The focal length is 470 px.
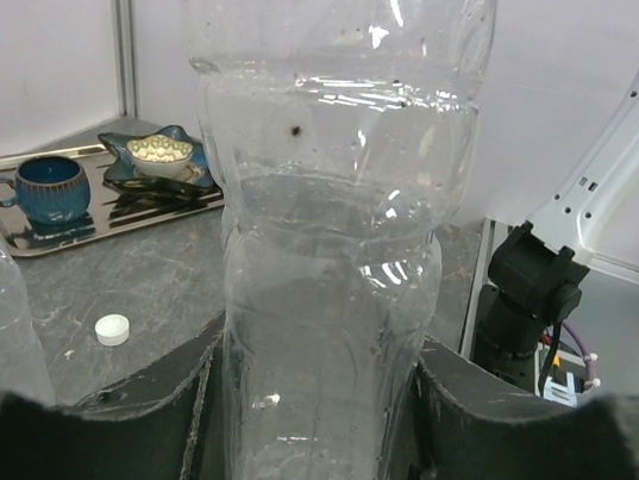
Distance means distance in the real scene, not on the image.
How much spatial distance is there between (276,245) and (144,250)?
546 mm

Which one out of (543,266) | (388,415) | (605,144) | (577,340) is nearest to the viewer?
(388,415)

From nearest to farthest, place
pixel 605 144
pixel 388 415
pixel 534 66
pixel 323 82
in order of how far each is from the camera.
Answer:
pixel 323 82, pixel 388 415, pixel 605 144, pixel 534 66

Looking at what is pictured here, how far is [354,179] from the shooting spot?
7.5cm

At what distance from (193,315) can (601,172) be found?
429mm

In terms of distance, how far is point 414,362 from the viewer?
9.6cm

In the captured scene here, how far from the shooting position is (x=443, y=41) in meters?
0.073

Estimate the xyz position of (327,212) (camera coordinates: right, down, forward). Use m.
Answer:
(0.001, -0.004, 0.076)

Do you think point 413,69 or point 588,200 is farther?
point 588,200

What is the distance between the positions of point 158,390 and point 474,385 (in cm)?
5.6

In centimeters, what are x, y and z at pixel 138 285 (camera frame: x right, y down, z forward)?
(-20.7, 5.2, 53.2)

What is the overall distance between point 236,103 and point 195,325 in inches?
17.85

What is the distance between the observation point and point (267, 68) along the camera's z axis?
2.82 inches

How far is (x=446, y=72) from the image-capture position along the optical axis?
75mm

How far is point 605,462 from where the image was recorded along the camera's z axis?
37 mm

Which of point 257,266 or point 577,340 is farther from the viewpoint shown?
point 577,340

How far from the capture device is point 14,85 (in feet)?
2.352

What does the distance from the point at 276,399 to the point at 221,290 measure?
1.541 feet

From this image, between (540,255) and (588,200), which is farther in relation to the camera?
(540,255)

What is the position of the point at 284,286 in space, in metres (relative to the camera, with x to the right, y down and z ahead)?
(-0.006, 0.008, 0.082)

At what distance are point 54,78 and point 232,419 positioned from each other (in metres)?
0.859

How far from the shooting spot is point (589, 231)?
43.2 cm

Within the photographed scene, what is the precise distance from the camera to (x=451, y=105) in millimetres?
76
